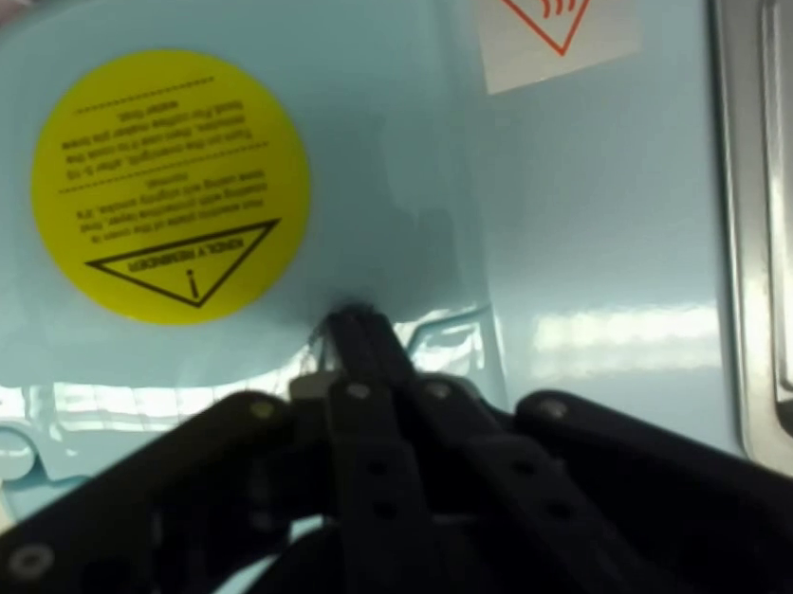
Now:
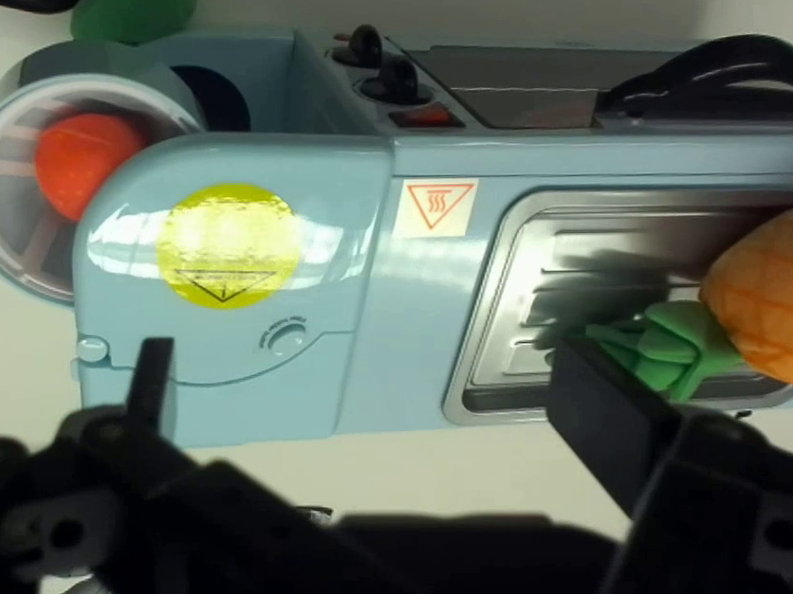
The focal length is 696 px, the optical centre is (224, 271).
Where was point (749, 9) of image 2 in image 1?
out of view
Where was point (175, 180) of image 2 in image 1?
[21, 81]
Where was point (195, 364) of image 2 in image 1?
hidden
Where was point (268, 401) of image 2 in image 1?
hidden
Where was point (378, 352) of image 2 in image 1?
[553, 351]
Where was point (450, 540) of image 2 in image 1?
on the gripper
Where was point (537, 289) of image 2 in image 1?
out of view
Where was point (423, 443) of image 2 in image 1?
hidden
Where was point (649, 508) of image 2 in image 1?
on the gripper
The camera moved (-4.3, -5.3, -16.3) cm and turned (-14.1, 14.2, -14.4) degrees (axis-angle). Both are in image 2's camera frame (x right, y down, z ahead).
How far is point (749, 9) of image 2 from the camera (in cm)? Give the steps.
In image 1: out of view, so can't triangulate
Estimated depth ~ 49.9 cm
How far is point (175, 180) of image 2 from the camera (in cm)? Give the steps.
In image 1: (21, 81)
Lens distortion: small
Corrected for the turn = (21, 81) rotated by (14.1, -14.2, 14.4) degrees = (-130, -238)
Parallax in y = -238 - 180 = -418 px
Pixels from centre = -238 - 271 = -509 px
Depth = (focal length * move down - pixels from centre * move ahead) / parallax = (696 * (-5.3) - (-509) * (-16.3)) / (-418) = (-3688.8 - 8296.7) / (-418) = -11985.5 / (-418) = 28.7 cm
